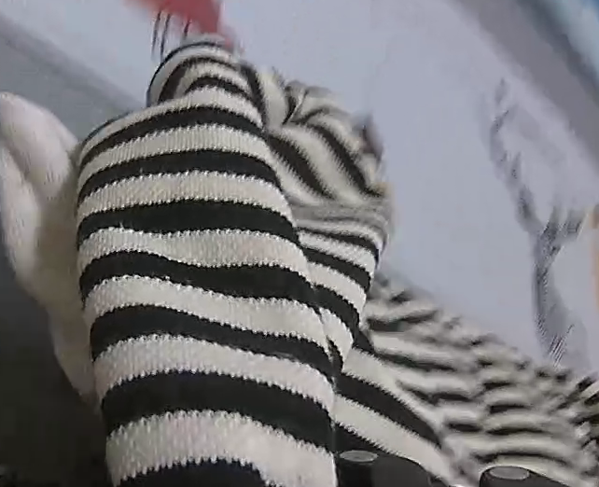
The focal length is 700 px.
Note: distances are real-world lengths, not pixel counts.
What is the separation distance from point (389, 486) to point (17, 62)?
0.237m

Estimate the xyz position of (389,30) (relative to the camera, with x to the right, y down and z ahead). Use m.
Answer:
(0.068, -0.158, 0.495)

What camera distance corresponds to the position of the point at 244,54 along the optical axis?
0.367 meters

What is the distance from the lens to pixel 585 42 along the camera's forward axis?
33.67 inches

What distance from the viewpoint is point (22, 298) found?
235 mm

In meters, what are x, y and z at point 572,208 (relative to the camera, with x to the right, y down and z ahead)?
(0.276, -0.036, 0.663)

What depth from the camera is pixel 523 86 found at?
66.6 cm

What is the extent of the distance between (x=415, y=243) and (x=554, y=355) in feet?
0.646

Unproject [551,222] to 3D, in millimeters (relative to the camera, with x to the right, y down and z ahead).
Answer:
(233, -20, 611)

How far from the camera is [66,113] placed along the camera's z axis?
10.72 inches

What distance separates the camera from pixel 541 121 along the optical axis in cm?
67.0

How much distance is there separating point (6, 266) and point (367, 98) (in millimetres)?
277

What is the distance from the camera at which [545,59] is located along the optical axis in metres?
0.742

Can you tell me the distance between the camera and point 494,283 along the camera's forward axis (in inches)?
19.58

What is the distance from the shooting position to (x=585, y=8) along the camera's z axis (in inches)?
37.29
